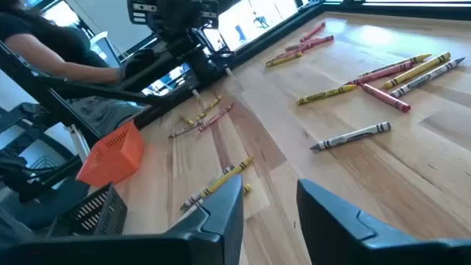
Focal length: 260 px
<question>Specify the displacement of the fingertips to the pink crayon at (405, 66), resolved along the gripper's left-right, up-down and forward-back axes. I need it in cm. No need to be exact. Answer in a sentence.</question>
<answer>Your fingertips get to the pink crayon at (405, 66) if you move the hand 19 centimeters to the right, 3 centimeters up and 26 centimeters forward.</answer>
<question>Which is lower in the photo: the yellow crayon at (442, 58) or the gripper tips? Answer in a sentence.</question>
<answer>The gripper tips are lower in the photo.</answer>
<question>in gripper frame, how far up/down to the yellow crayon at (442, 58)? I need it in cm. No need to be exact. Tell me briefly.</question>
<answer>Shift 4 centimeters up.</answer>
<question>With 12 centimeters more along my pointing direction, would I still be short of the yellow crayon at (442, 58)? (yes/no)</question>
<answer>yes</answer>
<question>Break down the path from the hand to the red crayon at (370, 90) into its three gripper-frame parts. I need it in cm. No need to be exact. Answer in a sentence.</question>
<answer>To bring the fingertips to the red crayon at (370, 90), the gripper must move 15 centimeters to the right, 0 centimeters up and 25 centimeters forward.</answer>
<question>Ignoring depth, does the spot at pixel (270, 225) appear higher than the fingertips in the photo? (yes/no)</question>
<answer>No.</answer>
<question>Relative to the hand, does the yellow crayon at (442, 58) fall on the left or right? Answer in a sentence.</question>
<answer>Horizontally, the yellow crayon at (442, 58) is offset from the gripper to the right.</answer>
